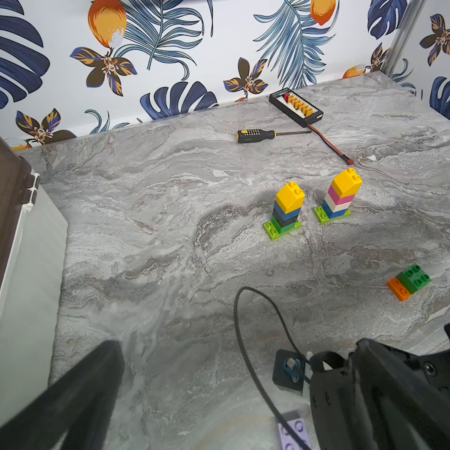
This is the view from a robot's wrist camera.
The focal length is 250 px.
### How much reach is still needed along the approach axis to get level with the purple brick at (296, 424)?
a: 21.4 cm
b: 44.6 cm
c: 10.2 cm
d: 4.9 cm
c

### How far to the left or right of where the gripper is pointing is the yellow top brick at (348, 182)?
a: 18.1 cm to the right
b: 18.1 cm to the left
a

### How far up or down in the gripper frame must the TCP shift to be aligned with the purple brick at (296, 424)?
a: 26.6 cm down
b: 26.6 cm up
a

### Left/right offset of the purple brick at (296, 424) with respect to the end effector?
a: 6.9 cm to the right
b: 6.9 cm to the left
a

### How far forward along the gripper's pointing direction does the yellow top brick at (348, 182) sit relative to the gripper's fingertips?
a: 54.7 cm
b: 33.0 cm
c: 19.9 cm
d: 12.0 cm
b

